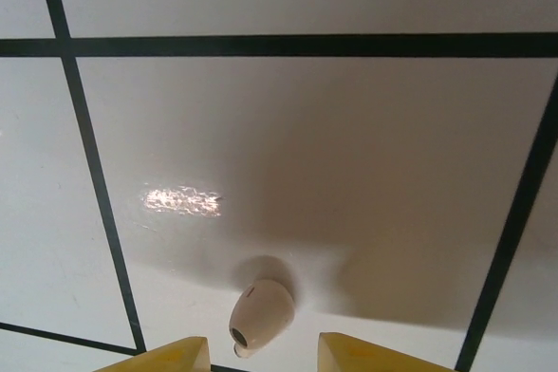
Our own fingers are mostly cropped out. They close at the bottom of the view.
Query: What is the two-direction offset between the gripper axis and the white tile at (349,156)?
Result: right: 1.8 cm, up: 4.8 cm
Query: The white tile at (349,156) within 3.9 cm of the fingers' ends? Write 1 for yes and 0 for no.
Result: 0
